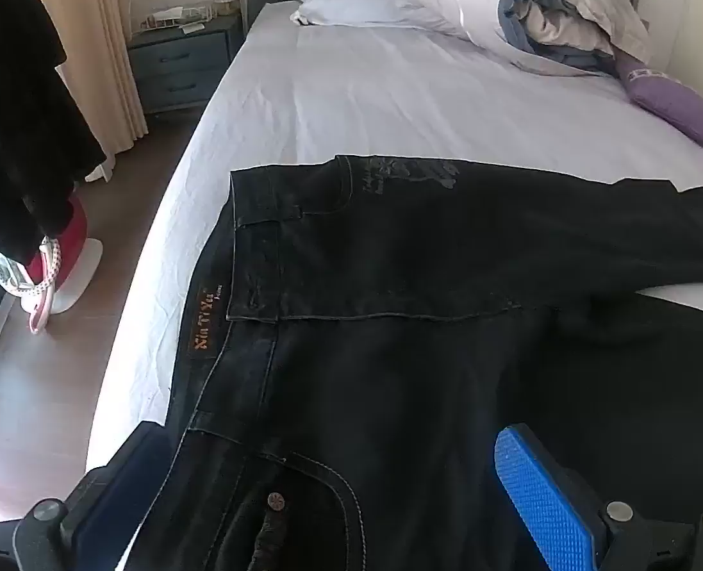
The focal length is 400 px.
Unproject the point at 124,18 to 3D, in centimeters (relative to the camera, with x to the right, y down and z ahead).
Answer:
(-104.3, -130.2, 135.9)

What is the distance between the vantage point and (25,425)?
33.63 inches

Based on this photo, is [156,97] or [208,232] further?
[156,97]

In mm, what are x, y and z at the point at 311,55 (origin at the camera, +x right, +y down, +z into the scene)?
(-87, -545, 833)

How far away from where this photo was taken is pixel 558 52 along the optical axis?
0.884m

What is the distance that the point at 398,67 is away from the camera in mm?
790

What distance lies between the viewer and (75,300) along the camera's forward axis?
3.723ft

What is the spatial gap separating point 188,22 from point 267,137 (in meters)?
1.524

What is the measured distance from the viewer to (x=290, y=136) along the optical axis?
55.0 centimetres

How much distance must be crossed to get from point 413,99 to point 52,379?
1.233 m

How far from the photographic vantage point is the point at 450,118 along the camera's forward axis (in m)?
0.620

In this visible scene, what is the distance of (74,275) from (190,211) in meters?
1.044

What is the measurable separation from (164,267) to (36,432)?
97.9 cm

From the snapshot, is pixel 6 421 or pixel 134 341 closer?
pixel 134 341

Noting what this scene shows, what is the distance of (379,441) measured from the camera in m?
0.239

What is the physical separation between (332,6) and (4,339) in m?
1.688

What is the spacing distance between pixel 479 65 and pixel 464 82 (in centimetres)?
17.6

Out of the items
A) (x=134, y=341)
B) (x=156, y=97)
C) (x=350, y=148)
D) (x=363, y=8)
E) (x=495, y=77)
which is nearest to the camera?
(x=134, y=341)

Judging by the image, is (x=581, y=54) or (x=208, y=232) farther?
(x=581, y=54)

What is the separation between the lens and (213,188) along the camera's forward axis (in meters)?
0.460

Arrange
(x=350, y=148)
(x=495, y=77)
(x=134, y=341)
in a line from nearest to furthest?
(x=134, y=341) < (x=350, y=148) < (x=495, y=77)

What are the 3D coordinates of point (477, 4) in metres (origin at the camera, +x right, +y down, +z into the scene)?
(0.339, -0.755, 0.838)

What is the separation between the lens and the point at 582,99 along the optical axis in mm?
810
